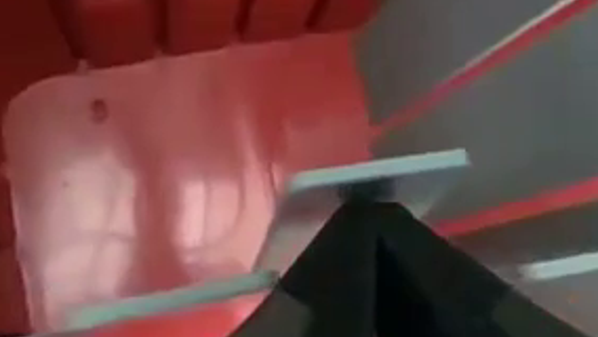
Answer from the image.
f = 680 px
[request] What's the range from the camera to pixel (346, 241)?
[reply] About 9.0 centimeters from the camera.
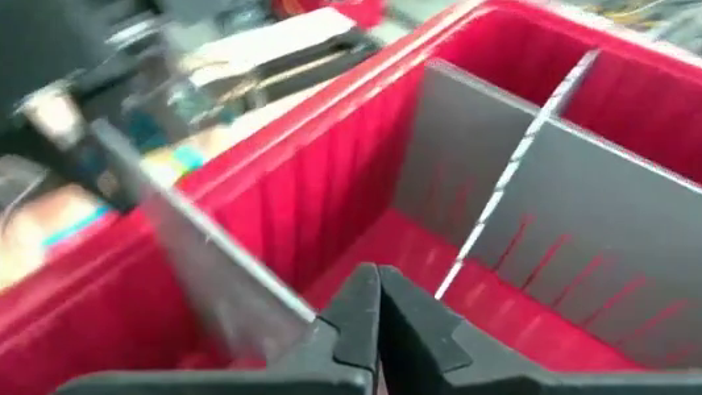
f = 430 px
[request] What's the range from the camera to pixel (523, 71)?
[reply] About 39.1 centimeters from the camera.
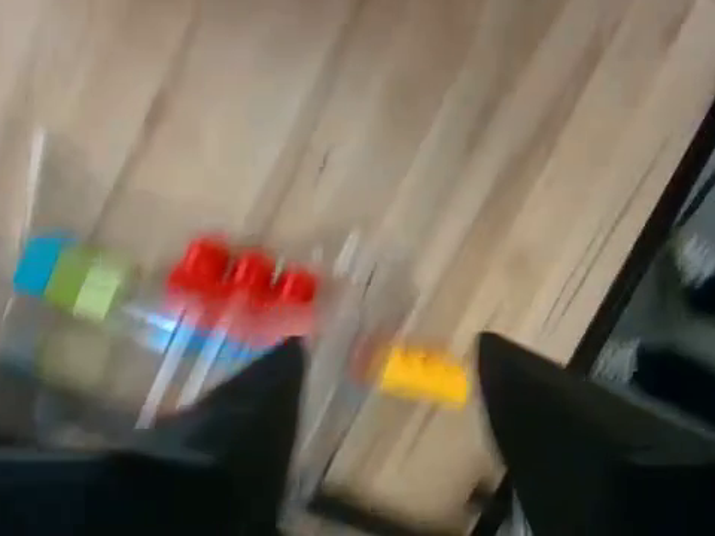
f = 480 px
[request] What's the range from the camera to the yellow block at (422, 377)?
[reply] About 34.5 centimeters from the camera.
